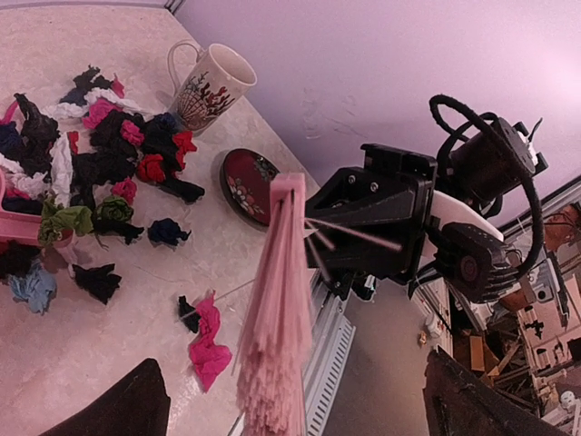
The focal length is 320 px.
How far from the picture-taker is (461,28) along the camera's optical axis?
542 millimetres

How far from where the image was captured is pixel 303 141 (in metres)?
0.792

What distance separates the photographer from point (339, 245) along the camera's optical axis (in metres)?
0.193

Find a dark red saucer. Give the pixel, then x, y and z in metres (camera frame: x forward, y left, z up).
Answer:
(250,182), at (0.548, 0.071, 0.063)

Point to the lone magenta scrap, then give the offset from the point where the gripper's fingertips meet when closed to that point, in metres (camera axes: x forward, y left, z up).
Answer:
[208,341], offset (0.245, 0.096, -0.089)

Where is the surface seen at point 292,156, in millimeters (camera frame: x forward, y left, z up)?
(725, -3, 141)

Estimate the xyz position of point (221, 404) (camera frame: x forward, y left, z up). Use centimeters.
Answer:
(31.1, 7.7, -20.7)

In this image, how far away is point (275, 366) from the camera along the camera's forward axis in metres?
0.106

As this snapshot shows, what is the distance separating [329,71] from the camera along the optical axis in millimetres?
690

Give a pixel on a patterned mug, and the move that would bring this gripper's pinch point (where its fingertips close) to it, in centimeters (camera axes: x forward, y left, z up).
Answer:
[209,87], offset (33.0, 11.9, 23.8)

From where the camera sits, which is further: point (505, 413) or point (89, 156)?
point (89, 156)

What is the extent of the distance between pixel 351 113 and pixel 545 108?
47.4 cm

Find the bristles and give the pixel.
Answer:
(277, 318)

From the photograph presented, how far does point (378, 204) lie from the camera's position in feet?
0.619

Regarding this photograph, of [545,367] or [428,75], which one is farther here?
[545,367]

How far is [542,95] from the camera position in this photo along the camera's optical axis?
21.04 inches

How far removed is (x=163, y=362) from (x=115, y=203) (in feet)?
0.584

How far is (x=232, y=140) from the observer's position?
0.584 m

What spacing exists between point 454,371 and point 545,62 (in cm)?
77.5

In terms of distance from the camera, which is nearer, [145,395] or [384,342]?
[145,395]

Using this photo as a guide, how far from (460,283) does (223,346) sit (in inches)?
10.69
